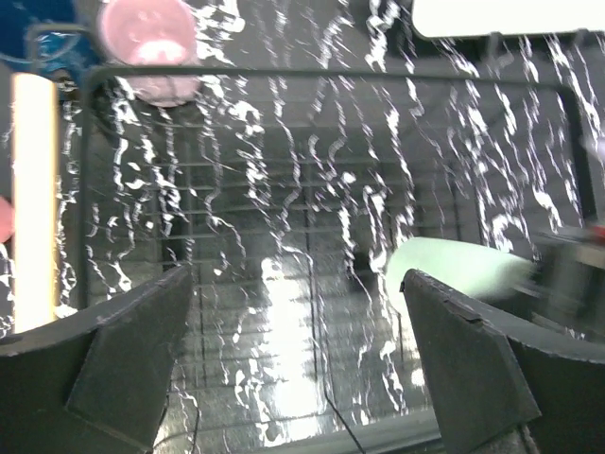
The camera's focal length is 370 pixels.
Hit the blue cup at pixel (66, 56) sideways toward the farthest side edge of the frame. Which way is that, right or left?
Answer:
Right.
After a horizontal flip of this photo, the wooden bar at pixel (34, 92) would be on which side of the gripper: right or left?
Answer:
Right.
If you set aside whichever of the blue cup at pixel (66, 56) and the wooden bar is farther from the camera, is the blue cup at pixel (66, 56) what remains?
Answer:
No.
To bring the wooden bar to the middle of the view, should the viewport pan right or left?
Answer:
Left.
